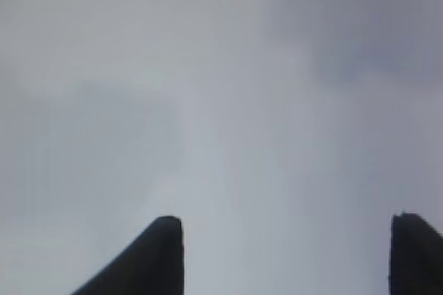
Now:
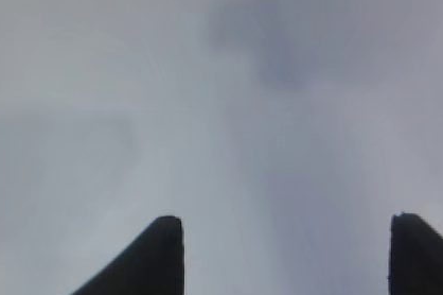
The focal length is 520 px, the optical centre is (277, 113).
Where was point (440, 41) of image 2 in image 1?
out of view
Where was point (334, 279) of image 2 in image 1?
hidden
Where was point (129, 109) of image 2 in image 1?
[226, 88]
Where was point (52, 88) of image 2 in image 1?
[155, 63]
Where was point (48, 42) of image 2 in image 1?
[154, 18]
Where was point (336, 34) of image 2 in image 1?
[439, 24]
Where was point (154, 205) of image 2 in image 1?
[243, 183]
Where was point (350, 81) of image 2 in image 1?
out of view
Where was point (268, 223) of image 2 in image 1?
[354, 212]
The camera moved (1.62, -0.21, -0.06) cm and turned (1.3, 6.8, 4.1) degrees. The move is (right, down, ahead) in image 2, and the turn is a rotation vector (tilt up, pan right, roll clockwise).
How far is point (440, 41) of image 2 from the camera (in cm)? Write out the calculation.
In image 1: out of view, so can't triangulate
Depth by eye ≈ 28.6 cm
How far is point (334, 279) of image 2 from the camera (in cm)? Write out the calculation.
In image 1: hidden, so can't triangulate
Depth by eye ≈ 27.4 cm
